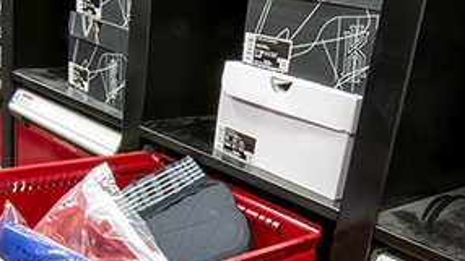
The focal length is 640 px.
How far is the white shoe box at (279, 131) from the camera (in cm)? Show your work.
Edge pixels: (217, 111), (351, 150)
Physical size ≈ 23.9 cm
Size in pixels = √((351 − 217)² + (150 − 111)²) = 140 px
Distance = focal length × physical size / size in pixels = 640 × 23.9 / 140 = 109.3 cm
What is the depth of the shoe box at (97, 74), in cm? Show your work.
Edge pixels: (71, 38), (120, 110)
Physical size ≈ 21.5 cm
Size in pixels = √((120 − 71)² + (110 − 38)²) = 87 px
Distance = focal length × physical size / size in pixels = 640 × 21.5 / 87 = 158.2 cm
